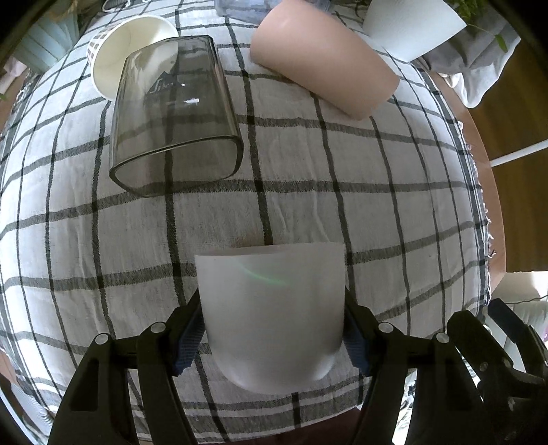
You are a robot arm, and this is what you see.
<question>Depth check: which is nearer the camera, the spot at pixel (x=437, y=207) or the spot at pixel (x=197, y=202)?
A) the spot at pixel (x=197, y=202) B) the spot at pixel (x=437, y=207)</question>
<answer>A</answer>
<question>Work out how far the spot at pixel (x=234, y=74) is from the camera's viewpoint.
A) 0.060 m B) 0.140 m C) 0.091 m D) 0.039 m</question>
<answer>B</answer>
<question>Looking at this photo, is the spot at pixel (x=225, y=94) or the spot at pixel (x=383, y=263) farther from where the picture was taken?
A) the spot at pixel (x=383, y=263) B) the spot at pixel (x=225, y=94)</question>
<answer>A</answer>
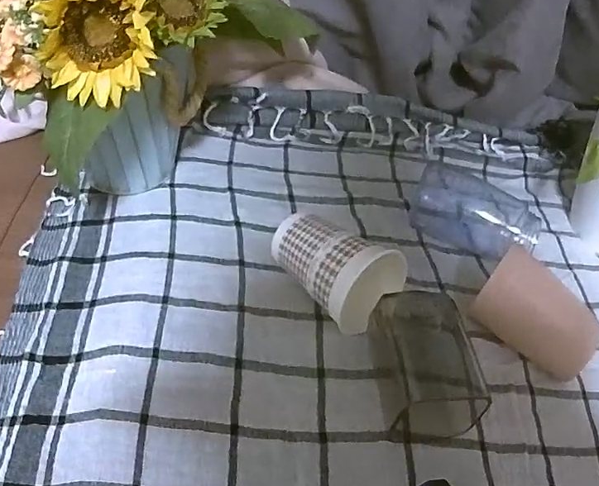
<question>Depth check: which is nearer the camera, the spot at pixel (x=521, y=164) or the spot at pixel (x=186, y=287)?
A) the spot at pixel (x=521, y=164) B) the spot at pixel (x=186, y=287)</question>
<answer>B</answer>
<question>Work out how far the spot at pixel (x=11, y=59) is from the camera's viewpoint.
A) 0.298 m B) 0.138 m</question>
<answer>A</answer>
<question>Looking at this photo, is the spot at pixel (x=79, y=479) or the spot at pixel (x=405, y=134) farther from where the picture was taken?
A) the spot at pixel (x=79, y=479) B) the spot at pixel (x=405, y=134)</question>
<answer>B</answer>
